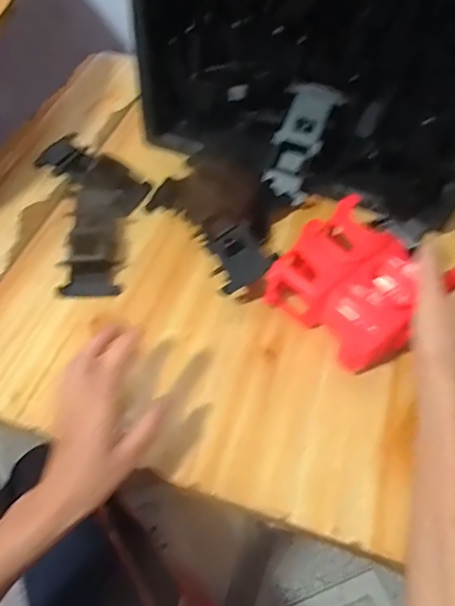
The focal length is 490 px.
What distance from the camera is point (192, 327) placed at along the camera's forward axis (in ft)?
1.739

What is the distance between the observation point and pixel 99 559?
0.538 meters

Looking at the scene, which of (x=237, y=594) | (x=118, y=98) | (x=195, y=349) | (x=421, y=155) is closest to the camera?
(x=195, y=349)

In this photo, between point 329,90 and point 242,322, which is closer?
point 242,322

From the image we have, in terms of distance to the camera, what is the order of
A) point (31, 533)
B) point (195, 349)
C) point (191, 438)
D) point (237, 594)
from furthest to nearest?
point (237, 594), point (195, 349), point (191, 438), point (31, 533)

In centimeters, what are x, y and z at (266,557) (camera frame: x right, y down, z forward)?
(6.8, 44.7, 89.2)

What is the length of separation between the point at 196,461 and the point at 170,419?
0.047 metres

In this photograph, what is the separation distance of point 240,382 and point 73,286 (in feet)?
0.710

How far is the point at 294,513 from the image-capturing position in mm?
438

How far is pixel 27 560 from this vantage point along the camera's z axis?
356 millimetres

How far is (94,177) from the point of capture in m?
0.606

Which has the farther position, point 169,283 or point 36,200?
point 36,200

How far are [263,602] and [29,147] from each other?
837 millimetres

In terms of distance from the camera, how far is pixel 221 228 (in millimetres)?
563

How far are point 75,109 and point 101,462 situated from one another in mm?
573

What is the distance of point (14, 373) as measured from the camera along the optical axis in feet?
1.614

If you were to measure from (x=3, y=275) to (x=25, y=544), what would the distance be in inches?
12.10

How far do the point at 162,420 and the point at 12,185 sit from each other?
1.289 feet

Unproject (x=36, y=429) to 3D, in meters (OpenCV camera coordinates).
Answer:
(-0.180, 0.118, 0.458)

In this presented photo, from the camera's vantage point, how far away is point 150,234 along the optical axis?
0.600 m

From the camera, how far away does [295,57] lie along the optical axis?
2.003ft

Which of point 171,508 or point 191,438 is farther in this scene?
point 171,508

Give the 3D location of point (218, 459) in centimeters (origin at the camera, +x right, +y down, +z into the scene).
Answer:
(-0.9, 14.2, 45.4)
